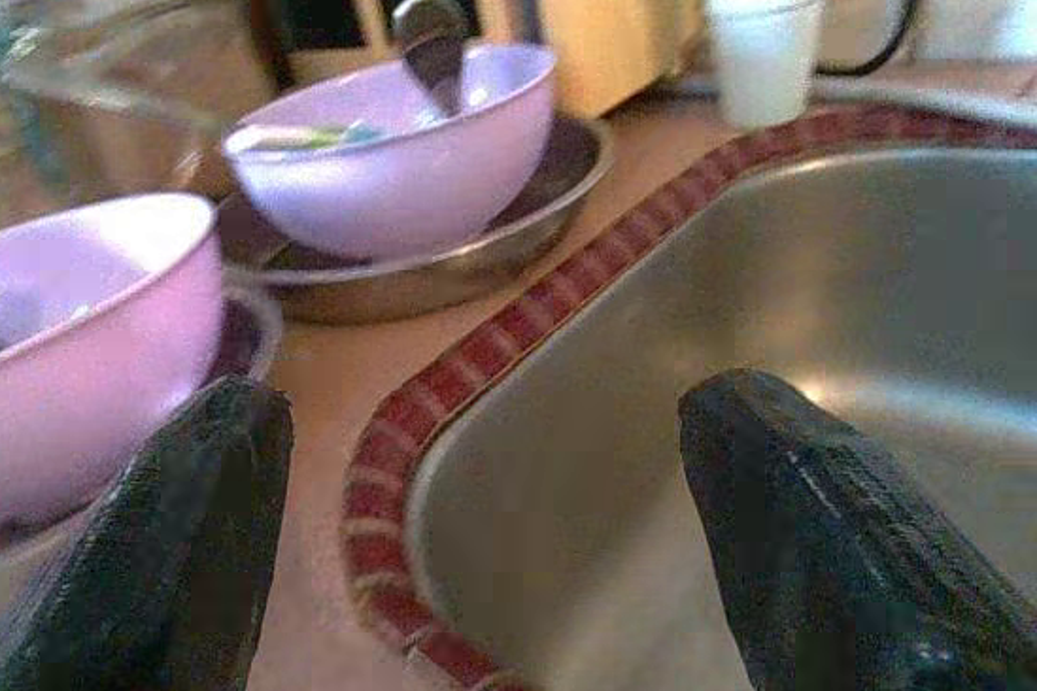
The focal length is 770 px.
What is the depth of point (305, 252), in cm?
32.5
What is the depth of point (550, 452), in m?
0.289
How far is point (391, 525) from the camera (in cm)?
21.0
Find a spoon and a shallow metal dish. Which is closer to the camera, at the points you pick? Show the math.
Spoon: pixel (429, 19), depth ≈ 32.0 cm
Shallow metal dish: pixel (316, 286), depth ≈ 27.5 cm
Compare the depths: 27.5 < 32.0
Answer: shallow metal dish
